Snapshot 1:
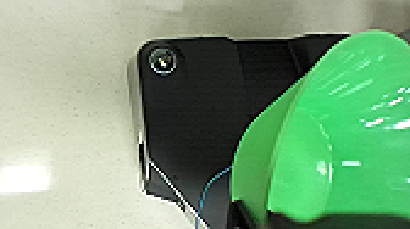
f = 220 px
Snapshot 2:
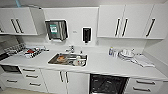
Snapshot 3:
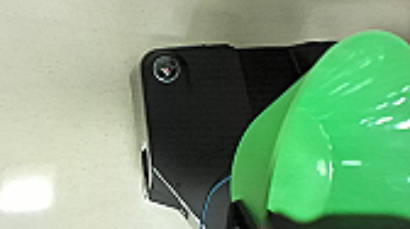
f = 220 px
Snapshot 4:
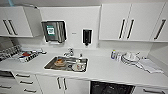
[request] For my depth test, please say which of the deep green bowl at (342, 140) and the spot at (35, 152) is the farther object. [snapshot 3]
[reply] That's the spot at (35, 152).
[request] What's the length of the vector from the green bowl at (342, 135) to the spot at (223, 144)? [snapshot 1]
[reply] Approximately 276mm.
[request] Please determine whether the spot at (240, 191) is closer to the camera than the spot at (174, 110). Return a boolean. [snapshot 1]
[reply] True
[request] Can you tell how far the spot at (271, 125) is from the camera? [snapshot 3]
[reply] Depth: 175mm.
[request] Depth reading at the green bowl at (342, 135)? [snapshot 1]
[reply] The depth is 192mm.
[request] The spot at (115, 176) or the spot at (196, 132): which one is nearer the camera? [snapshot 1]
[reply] The spot at (196, 132) is closer to the camera.
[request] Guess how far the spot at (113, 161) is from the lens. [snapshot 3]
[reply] Its depth is about 702mm.
